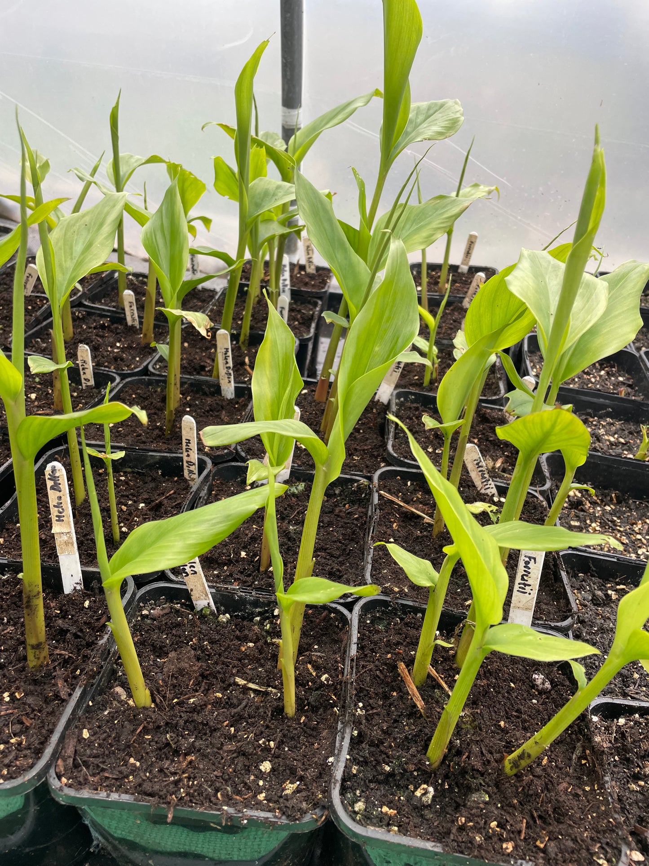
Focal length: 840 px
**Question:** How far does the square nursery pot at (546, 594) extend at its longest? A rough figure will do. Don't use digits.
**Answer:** fifteen centimetres

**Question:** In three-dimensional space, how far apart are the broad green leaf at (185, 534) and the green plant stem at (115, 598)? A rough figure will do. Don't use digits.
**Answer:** six centimetres

